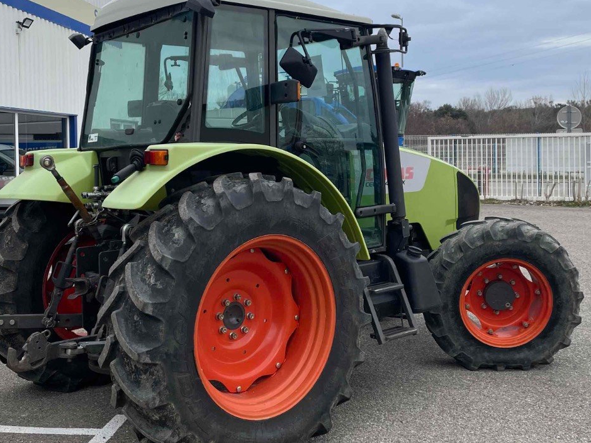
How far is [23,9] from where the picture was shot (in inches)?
470

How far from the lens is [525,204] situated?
56.5 ft

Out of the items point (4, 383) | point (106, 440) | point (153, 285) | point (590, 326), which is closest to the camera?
point (153, 285)

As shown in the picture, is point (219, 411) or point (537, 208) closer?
point (219, 411)

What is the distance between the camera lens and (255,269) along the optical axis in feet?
11.4

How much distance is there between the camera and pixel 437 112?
5063 cm

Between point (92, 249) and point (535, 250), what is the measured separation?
9.34 ft

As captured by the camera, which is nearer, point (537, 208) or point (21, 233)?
point (21, 233)

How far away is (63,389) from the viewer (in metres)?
4.27

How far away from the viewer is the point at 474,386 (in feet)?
13.8

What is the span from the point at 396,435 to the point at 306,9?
8.04 feet

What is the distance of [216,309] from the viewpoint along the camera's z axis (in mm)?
3315

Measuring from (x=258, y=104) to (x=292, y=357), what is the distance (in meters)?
1.40

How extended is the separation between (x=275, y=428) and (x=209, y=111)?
1.63 metres

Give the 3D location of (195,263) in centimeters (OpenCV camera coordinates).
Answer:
(-44, 18, 293)

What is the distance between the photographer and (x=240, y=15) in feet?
11.9

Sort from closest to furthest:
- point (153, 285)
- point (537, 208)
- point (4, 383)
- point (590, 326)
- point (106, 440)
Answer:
point (153, 285) < point (106, 440) < point (4, 383) < point (590, 326) < point (537, 208)

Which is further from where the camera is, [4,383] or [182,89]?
[4,383]

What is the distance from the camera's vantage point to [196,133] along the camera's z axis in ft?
11.1

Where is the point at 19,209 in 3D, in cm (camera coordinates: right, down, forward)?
(-171, -8, 410)

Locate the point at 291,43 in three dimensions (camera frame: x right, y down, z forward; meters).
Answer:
(-0.03, -1.04, 3.78)

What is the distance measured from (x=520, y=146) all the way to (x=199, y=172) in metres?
15.9

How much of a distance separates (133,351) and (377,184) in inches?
82.4
